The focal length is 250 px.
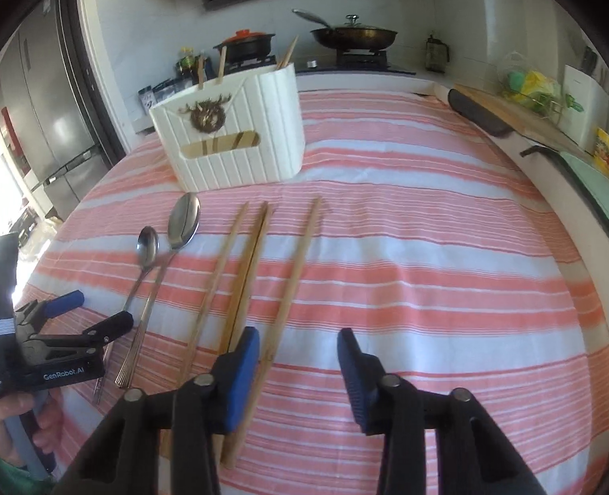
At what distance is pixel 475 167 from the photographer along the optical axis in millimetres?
265

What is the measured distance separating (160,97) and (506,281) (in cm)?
111.1

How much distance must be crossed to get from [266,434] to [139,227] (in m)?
0.28

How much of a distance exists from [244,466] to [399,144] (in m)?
0.39

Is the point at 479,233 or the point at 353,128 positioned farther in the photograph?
the point at 353,128

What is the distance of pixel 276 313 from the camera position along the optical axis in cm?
16.2

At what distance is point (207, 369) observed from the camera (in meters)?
0.14

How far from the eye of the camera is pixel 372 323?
0.15 meters

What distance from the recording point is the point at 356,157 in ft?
0.96

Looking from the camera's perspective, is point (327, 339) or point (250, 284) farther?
point (250, 284)

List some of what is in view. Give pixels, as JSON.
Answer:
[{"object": "fridge doors", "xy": [43, 124]}]

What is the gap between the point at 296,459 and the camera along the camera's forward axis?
0.310 feet

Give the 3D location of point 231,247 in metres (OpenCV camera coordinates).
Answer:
(-0.063, -0.001, 0.209)

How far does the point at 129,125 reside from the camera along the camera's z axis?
0.67 metres

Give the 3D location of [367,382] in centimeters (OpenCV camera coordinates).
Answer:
(2.2, 4.6, 7.3)

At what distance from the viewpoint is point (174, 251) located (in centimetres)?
21.6

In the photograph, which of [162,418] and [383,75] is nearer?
[162,418]
